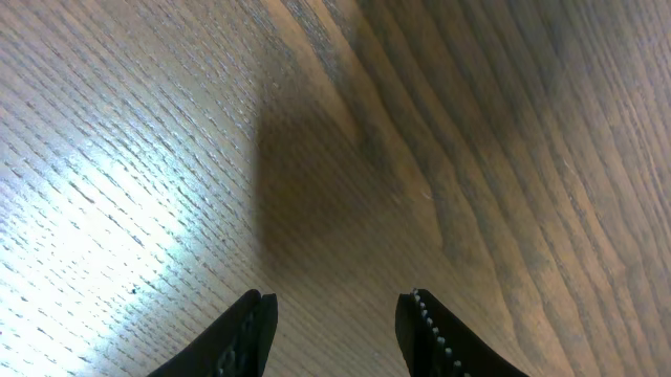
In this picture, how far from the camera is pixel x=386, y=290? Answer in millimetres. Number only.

148

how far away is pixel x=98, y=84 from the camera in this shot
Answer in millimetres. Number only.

104

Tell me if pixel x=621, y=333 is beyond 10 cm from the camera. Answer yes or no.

yes

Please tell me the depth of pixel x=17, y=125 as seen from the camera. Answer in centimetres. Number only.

10.2

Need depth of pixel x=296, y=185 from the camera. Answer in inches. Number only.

5.0

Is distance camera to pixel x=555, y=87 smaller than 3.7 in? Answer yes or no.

no

